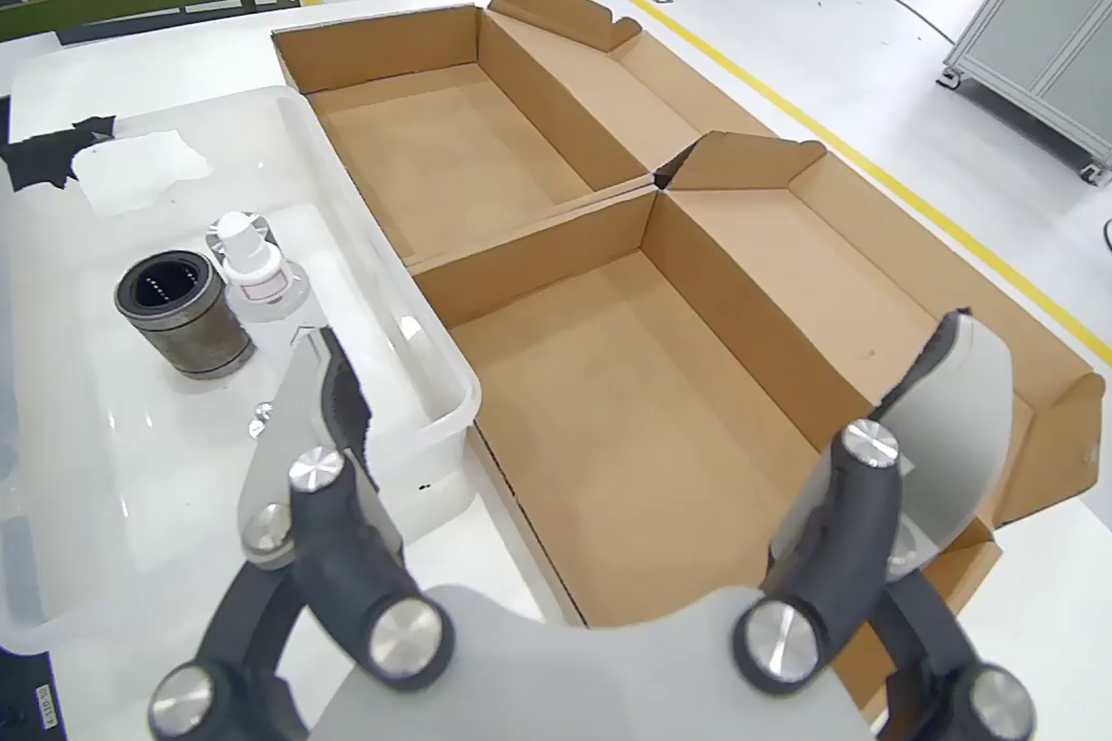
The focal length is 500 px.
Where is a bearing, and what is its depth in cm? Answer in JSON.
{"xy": [183, 313], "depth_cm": 27.1}
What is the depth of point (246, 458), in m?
0.290
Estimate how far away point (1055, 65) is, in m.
1.964
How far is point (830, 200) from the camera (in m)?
0.516
